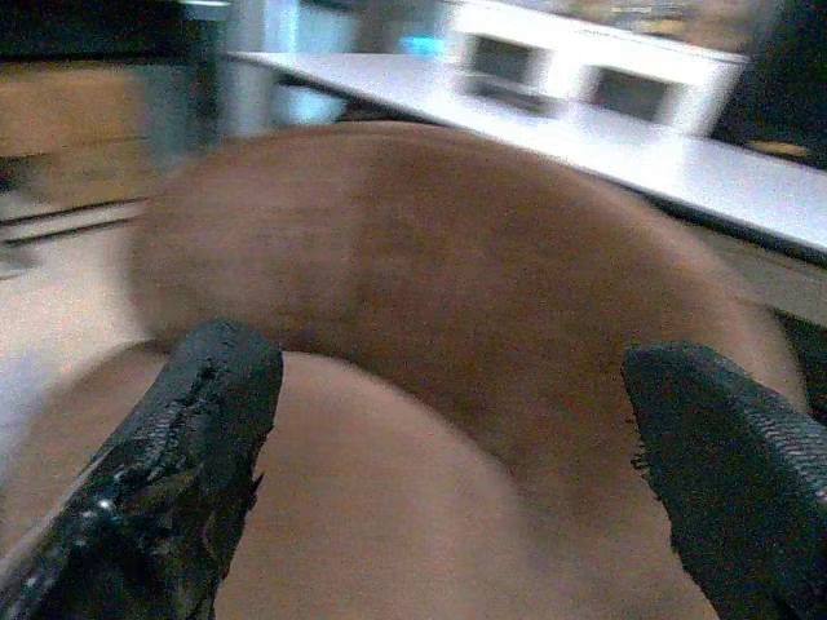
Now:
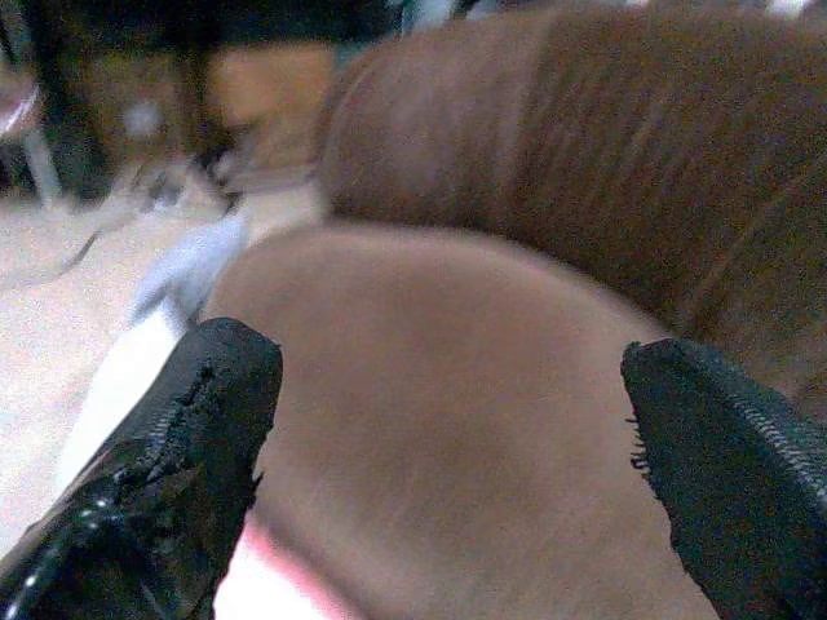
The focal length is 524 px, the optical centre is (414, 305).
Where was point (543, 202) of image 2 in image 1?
[378, 325]
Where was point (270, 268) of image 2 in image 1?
[83, 443]
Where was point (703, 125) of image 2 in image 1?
[516, 277]
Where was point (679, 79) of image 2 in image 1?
[494, 228]
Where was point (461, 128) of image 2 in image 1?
[293, 252]
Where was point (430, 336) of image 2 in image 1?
[275, 526]
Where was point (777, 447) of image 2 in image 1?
on the gripper
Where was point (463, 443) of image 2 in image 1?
out of view
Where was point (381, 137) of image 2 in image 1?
[207, 265]
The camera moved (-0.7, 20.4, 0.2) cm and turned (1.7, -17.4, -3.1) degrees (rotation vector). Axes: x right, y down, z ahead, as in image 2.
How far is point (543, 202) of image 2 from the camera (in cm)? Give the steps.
Match in image 1: (378, 325)
Lens distortion: small
With the camera's turn undone = (378, 325) rotated by (-1.7, 17.4, 3.1) degrees = (538, 344)
Shift in y = 344 - 202 = 142 px
Pixels from centre = 344 - 305 = 39 px
Depth = (focal length * move down - pixels from centre * move ahead) / shift = (524 * 20.4 - 39 * 0.2) / 142 = (10689.6 - 7.8) / 142 = 10681.8 / 142 = 75.2 cm
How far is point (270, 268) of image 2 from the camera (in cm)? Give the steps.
Match in image 1: (83, 443)
Lens distortion: small
With the camera's turn undone = (83, 443) rotated by (-1.7, 17.4, 3.1) degrees = (267, 429)
Shift in y = 429 - 268 = 161 px
Pixels from centre = 429 - 305 = 124 px
Depth = (focal length * move down - pixels from centre * move ahead) / shift = (524 * 20.4 - 124 * 0.2) / 161 = (10689.6 - 24.8) / 161 = 10664.8 / 161 = 66.2 cm
